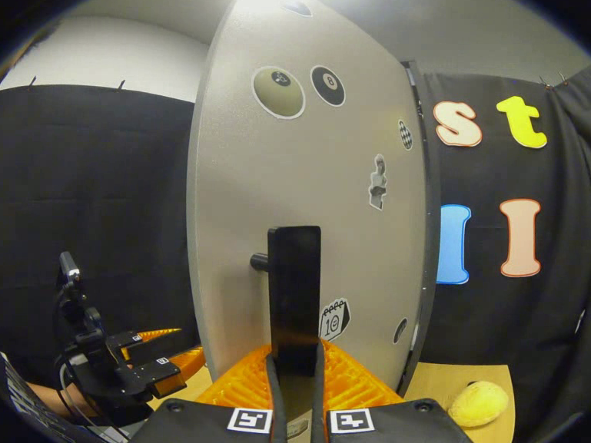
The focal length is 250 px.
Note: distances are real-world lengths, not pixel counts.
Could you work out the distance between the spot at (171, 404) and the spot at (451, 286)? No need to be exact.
About 74 centimetres.
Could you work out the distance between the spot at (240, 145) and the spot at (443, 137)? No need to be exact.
About 75 centimetres.
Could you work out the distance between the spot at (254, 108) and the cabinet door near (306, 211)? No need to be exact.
About 8 centimetres.
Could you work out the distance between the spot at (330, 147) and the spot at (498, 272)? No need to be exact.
About 68 centimetres.
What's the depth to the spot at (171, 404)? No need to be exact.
About 6 centimetres.
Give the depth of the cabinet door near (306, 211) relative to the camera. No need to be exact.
About 16 centimetres.
